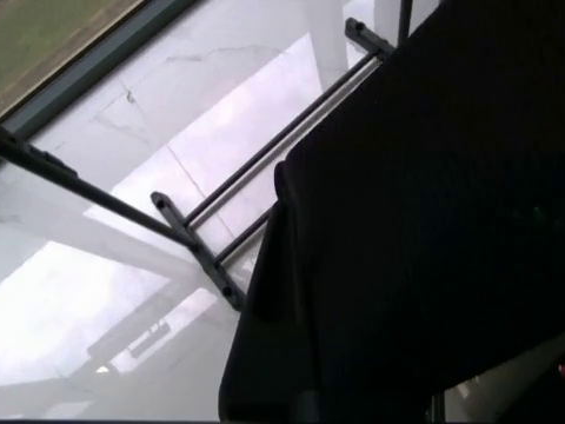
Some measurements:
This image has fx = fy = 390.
Query: In this picture, how far from the camera is point 327,68?
Result: 1.051m.
Query: What's the depth to point 150,306?
Result: 0.928m.
Query: What depth does the camera see point 71,296 at?
Result: 0.977m.
Query: Taking depth into account, what's the distance between point 327,68 and point 199,240?
Result: 0.579m.
Query: How much further from the camera does point 203,41 appear to be than point 199,240?
Result: 0.214m.
Query: Checking: how far is point 203,41 from point 150,306?
Result: 0.801m.
Query: how far point 47,245 from point 71,296
Result: 0.178m.
Query: Tell me the distance from the viewpoint to point 47,245.
Result: 1.044m.
